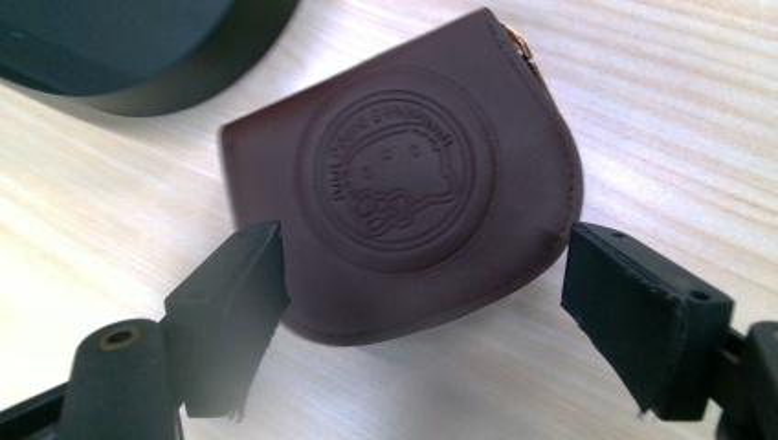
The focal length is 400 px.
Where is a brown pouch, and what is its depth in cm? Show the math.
Pixel: (410, 164)
Opposite edges: (353, 69), (464, 313)
Size in the image = sqrt((464 - 353)^2 + (313 - 69)^2) = 268 px
Real size: about 8.2 cm
Distance from the camera = focal length * real size / size in the image = 400 * 8.2 / 268 = 12.2 cm
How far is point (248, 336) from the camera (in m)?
0.076
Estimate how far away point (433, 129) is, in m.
0.119
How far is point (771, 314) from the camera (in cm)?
12.6
